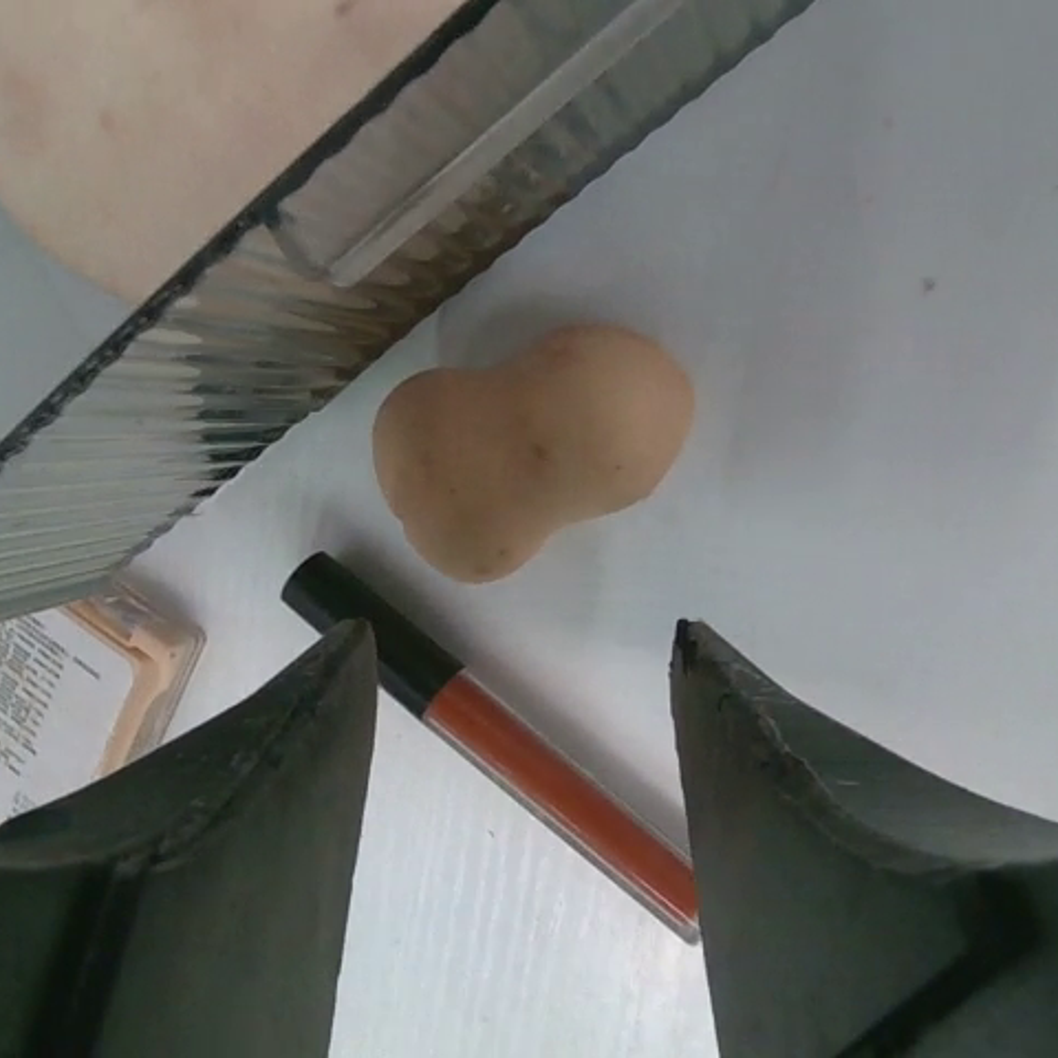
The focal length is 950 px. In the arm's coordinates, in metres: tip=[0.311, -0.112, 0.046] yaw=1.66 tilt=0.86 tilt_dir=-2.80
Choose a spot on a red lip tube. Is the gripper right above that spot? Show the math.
Red lip tube: at (329, 596)
Spot straight below the gripper: (574, 613)
Offset right in the image ≈ -0.049 m
Offset up in the image ≈ 0.002 m
Image right, in the arm's axes = (cos(yaw), sin(yaw)) = (cos(1.66), sin(1.66)) = (-0.089, 0.996)
Image up, in the arm's axes = (-sin(yaw), cos(yaw)) = (-0.996, -0.089)
Move = offset right * image right + offset up * image up = -0.049 * (-0.089, 0.996) + 0.002 * (-0.996, -0.089) = (0.002, -0.049) m
Goal = tip + move = (0.311, -0.112) + (0.002, -0.049) = (0.313, -0.161) m
Distance to move = sqrt(0.002^2 + (-0.049)^2) = 0.049 m
Lined up (within 0.02 m)? 0.049 >= 0.02, so no
